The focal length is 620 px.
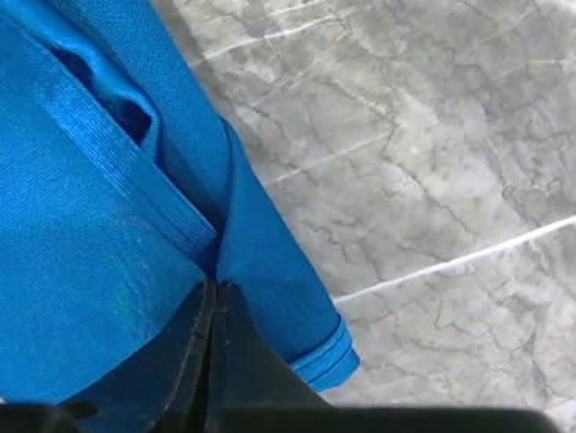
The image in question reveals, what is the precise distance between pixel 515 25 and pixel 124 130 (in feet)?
0.324

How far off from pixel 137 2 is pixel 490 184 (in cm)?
10.4

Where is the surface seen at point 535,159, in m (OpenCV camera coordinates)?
(0.067, -0.015, 0.172)

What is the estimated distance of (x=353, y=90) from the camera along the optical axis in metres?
0.154

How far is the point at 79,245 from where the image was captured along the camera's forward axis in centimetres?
14.0

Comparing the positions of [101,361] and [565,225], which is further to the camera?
[565,225]

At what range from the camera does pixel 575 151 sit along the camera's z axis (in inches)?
6.85

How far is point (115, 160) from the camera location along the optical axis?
133 mm

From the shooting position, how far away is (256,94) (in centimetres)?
14.9

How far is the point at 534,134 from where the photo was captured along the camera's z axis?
6.67 inches

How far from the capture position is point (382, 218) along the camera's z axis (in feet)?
0.554

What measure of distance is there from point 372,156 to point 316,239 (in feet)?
0.087

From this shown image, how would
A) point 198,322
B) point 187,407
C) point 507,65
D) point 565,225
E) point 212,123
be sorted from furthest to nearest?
point 565,225 > point 507,65 > point 212,123 > point 198,322 > point 187,407

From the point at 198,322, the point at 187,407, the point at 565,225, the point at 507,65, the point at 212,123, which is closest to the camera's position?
the point at 187,407

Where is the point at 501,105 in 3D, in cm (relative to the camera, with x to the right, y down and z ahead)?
(5.5, -2.9, 16.4)

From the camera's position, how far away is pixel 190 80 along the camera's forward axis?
135mm

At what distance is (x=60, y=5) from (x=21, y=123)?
0.026m

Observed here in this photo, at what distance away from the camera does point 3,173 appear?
0.427 feet

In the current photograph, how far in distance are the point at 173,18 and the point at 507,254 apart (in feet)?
0.372

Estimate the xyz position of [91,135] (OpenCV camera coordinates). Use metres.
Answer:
(-0.042, -0.017, 0.130)

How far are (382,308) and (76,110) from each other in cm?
10.1

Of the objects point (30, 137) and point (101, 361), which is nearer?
point (30, 137)

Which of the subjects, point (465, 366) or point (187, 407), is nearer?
point (187, 407)
